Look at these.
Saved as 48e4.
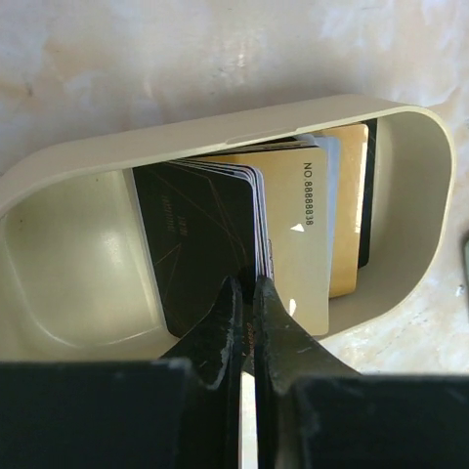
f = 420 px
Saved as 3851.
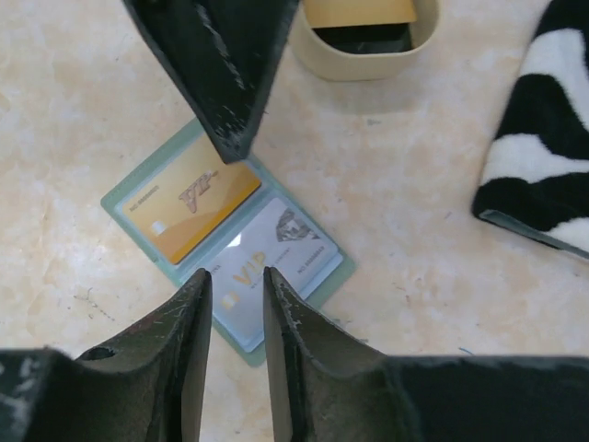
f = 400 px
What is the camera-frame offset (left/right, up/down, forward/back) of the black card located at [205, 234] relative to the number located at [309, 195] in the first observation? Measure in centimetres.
left 3.8 / down 1.5 / back 1.1
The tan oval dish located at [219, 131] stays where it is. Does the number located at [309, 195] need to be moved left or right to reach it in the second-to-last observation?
left
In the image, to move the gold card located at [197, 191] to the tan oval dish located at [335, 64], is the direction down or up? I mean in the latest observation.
up
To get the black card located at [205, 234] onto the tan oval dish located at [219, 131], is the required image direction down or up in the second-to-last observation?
up
